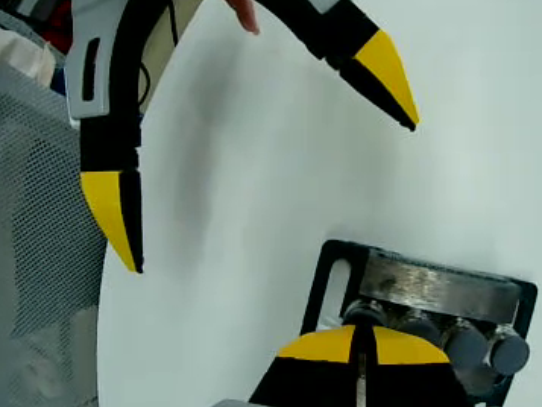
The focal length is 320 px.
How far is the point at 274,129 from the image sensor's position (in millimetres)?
220

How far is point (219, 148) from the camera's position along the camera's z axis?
23.3cm

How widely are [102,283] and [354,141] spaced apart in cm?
24.6

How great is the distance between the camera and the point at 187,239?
232 mm

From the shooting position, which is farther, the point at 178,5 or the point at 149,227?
the point at 178,5

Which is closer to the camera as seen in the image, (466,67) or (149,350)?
(466,67)

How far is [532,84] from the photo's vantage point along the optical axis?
16.1 centimetres

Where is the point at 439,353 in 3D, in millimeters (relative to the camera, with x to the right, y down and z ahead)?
(47, 46, 79)

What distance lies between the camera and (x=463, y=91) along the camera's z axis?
0.18 meters

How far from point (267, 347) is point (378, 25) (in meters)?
0.24

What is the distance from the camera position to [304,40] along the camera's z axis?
13.9 cm

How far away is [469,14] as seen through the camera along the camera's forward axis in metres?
0.18

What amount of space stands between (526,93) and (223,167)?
0.736 feet

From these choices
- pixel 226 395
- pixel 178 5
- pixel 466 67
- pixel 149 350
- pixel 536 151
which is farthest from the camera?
pixel 178 5

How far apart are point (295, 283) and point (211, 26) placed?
227 mm

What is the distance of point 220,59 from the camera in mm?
247

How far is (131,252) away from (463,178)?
0.623 ft

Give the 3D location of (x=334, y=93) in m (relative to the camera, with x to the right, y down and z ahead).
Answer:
(0.042, -0.076, 0.209)

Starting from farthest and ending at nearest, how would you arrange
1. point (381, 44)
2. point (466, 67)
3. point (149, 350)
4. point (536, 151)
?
1. point (149, 350)
2. point (466, 67)
3. point (536, 151)
4. point (381, 44)

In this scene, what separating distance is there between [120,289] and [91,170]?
6.28 inches

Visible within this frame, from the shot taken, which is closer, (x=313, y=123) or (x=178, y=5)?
(x=313, y=123)

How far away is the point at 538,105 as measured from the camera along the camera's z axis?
15.8cm

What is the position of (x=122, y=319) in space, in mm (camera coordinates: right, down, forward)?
(-134, 100, 247)
